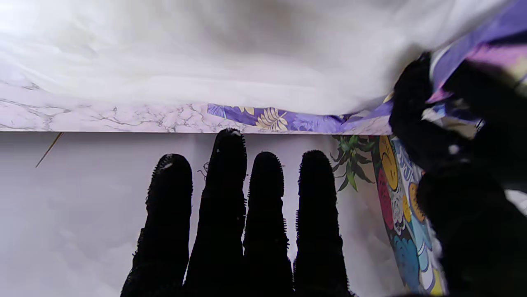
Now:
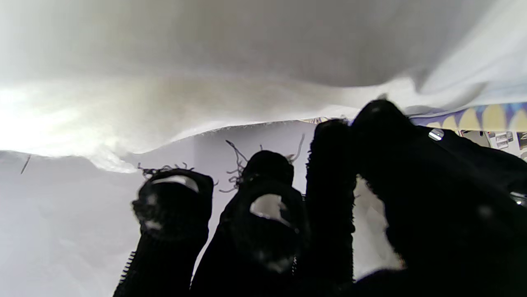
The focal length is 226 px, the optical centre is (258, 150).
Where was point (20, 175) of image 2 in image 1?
[34, 168]
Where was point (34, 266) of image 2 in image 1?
[32, 253]
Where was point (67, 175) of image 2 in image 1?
[75, 172]
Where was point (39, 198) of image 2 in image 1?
[47, 190]
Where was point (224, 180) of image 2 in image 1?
hidden
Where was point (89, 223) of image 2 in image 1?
[89, 217]
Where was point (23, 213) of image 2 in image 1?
[30, 203]
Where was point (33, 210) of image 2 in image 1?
[40, 201]
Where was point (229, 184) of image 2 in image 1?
hidden
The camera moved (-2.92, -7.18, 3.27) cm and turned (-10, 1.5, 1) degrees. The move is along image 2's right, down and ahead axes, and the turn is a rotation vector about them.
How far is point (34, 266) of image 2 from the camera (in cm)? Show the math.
In image 1: (32, 253)
Lens distortion: too large to triangulate
Depth: about 35.1 cm
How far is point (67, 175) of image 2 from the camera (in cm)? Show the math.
In image 1: (75, 172)
Lens distortion: small
With the camera's turn undone = (75, 172) rotated by (10, -1.5, -1) degrees = (66, 136)
Parallax in y = 136 - 175 = -39 px
Pixels from centre = 136 - 150 = -14 px
Depth = (focal length * move down - pixels from centre * move ahead) / parallax = (226 * (-7.18) - (-14) * 3.27) / (-39) = (-1622.68 - (-45.78)) / (-39) = -1576.9 / (-39) = 40.4 cm
